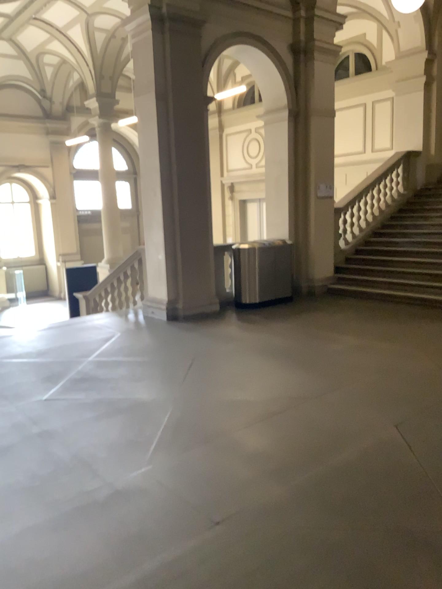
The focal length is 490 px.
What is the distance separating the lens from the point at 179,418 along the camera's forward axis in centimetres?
371

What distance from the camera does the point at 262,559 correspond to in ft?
7.21

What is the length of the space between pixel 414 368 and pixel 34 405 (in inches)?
133

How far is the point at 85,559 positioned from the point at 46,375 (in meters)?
2.79

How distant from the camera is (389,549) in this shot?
7.32ft

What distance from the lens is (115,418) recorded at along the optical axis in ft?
12.3

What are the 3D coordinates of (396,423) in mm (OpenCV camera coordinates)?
(1244, 957, 3492)

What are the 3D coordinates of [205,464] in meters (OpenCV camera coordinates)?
(-0.09, 1.09, 3.04)

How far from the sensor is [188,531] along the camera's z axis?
241cm

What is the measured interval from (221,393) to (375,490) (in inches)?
68.2

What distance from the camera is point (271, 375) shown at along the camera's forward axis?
4.59 m

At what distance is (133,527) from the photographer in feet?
8.05

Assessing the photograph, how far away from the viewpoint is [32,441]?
135 inches

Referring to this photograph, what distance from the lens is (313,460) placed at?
3045 millimetres

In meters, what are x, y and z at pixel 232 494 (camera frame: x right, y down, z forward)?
(0.07, 1.13, 2.71)

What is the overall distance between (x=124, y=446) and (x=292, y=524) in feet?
4.37
